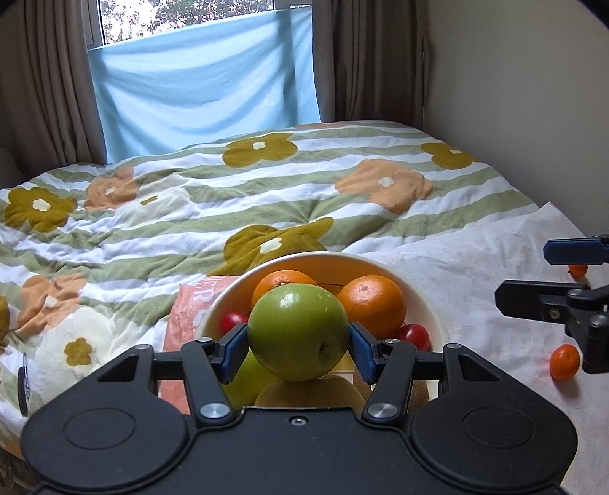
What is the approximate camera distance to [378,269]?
9.95 inches

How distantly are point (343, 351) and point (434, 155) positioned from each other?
40.08 inches

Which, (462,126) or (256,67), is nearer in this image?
(462,126)

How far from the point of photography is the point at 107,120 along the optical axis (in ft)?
3.470

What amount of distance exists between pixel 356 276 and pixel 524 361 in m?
0.196

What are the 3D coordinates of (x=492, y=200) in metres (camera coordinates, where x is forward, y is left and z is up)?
(0.658, -0.554, 0.183)

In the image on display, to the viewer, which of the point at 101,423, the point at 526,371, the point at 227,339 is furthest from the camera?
the point at 526,371

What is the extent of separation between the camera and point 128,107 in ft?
3.469

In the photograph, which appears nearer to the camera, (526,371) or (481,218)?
(526,371)

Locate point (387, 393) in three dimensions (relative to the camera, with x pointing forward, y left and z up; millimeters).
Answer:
(69, -24, -35)

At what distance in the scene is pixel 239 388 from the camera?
0.169 meters

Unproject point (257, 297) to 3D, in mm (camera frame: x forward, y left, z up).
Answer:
(223, 33, -25)

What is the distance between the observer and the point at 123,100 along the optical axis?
1025mm

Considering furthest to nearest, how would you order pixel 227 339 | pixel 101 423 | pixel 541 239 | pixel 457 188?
1. pixel 457 188
2. pixel 541 239
3. pixel 227 339
4. pixel 101 423

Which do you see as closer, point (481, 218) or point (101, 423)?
point (101, 423)

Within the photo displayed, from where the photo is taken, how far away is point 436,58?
3.184 ft

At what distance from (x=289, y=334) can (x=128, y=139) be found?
1.520 metres

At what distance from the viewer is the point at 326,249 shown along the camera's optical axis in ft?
1.954

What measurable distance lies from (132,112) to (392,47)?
132.7 centimetres

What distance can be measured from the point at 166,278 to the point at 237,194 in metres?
0.322

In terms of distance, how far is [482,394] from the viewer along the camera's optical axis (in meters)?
0.060

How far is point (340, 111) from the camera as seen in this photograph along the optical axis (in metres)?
1.303

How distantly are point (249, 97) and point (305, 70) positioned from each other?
323 millimetres
